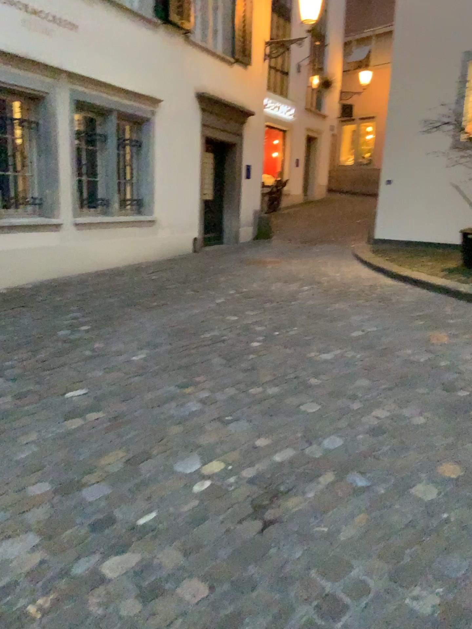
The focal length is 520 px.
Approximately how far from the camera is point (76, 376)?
3297 millimetres

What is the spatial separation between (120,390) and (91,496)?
1.06 metres

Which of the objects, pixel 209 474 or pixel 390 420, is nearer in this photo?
pixel 209 474

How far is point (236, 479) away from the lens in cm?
221

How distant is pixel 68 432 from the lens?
101 inches

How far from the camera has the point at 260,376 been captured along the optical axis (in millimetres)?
3365

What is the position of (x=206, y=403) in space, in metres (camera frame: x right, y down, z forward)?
(-0.16, 0.54, 2.95)

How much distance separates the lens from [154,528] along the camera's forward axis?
74.2 inches

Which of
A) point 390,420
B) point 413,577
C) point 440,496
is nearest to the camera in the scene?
point 413,577

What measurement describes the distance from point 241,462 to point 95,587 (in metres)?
0.88

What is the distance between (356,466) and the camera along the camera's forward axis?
2.32m

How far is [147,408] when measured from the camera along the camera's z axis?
2861 mm

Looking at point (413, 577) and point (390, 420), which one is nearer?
point (413, 577)

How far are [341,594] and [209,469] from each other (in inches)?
32.6

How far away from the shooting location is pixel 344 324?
4625 millimetres

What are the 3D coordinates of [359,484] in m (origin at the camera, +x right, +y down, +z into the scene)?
(0.52, 0.74, 2.19)

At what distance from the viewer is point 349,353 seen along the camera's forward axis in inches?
151

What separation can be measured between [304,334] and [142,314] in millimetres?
1529

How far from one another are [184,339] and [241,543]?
2.38 meters

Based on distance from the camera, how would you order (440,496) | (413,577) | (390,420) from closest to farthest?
(413,577) < (440,496) < (390,420)

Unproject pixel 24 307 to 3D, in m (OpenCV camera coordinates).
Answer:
(-2.00, 0.00, 4.95)

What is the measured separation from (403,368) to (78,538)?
2.46 m
